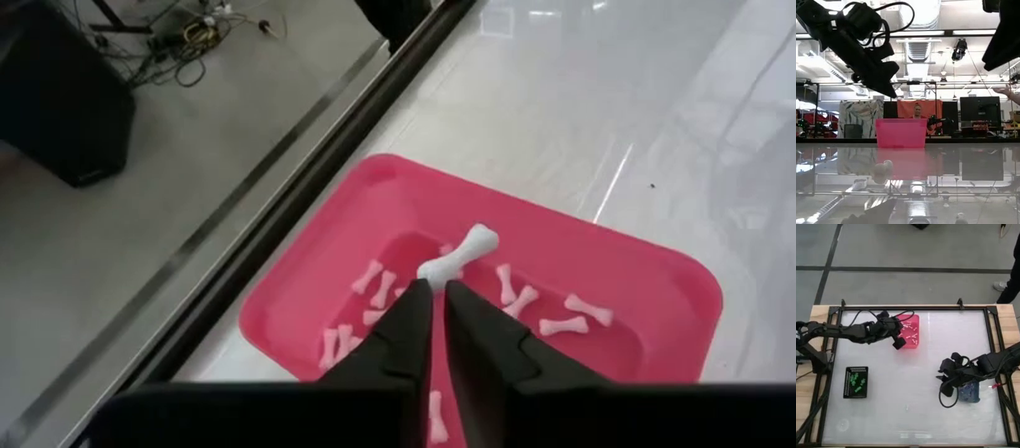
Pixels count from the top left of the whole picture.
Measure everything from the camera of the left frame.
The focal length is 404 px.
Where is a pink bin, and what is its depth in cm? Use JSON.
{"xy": [647, 316], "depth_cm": 19.6}
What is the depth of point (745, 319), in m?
0.203
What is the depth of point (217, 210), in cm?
159.0
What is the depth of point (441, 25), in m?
0.391
